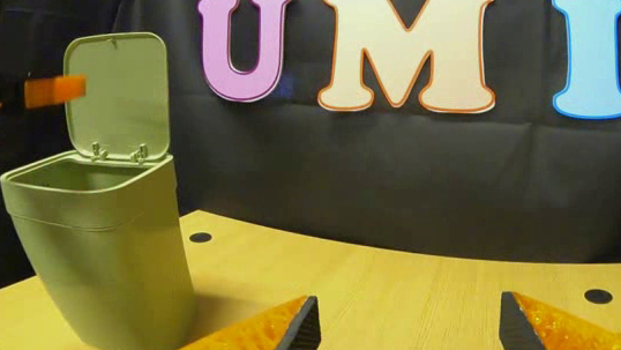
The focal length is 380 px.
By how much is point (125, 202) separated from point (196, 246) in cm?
46.5

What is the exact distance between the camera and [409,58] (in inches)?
28.01

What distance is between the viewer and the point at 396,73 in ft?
2.397

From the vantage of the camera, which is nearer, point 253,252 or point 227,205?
point 253,252

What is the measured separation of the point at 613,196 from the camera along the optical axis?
1.951ft

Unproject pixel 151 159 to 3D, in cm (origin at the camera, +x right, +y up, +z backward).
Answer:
(-25.2, 1.9, -54.1)

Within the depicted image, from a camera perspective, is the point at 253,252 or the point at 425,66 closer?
the point at 425,66

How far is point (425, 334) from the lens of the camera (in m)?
0.517

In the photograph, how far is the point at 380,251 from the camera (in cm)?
83.0

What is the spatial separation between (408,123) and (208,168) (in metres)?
0.571

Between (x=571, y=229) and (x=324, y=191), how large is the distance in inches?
22.88

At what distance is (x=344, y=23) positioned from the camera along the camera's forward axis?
0.752 metres

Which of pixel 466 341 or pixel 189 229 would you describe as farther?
pixel 189 229

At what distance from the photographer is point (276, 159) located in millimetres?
907

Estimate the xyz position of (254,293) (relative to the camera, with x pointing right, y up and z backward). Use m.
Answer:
(-0.112, -0.243, -0.639)

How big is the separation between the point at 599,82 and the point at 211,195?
3.375 ft

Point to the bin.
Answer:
(106, 252)

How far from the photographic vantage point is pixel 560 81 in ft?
1.938
